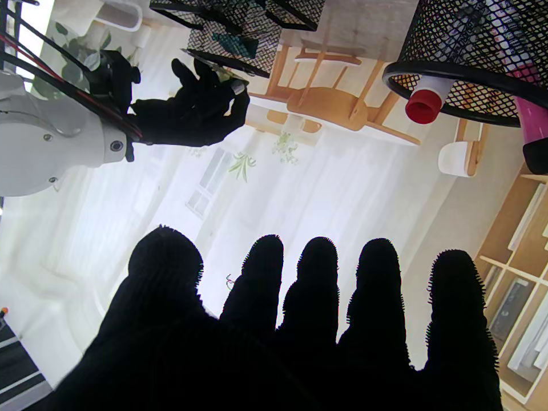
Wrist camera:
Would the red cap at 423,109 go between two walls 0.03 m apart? Yep
